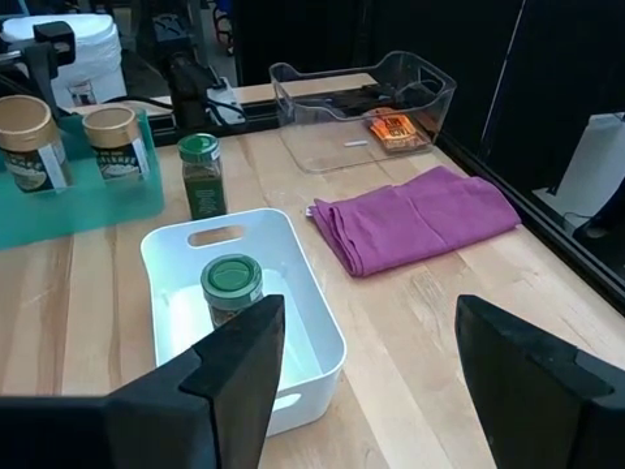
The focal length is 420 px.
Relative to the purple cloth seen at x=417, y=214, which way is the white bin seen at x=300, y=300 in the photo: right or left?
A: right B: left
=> B
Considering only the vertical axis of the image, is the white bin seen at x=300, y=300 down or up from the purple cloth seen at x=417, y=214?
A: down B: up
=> A
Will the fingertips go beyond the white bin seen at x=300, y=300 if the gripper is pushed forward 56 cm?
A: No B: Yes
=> B
